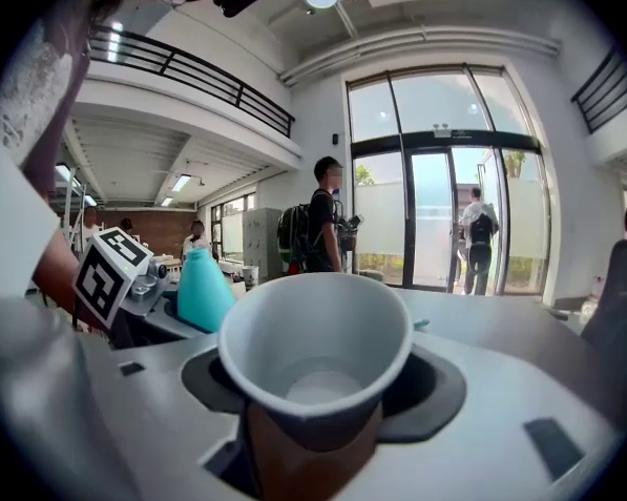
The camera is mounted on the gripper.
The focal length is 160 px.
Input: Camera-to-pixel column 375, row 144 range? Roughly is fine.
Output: 2.3 m
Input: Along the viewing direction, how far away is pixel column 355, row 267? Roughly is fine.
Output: 2.8 m
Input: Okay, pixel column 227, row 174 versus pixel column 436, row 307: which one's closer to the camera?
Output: pixel column 436, row 307
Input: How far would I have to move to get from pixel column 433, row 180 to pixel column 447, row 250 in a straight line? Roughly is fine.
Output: 1.1 m
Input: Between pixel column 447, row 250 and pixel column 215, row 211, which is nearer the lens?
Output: pixel column 447, row 250
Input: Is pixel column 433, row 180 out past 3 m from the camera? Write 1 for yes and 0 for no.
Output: 0
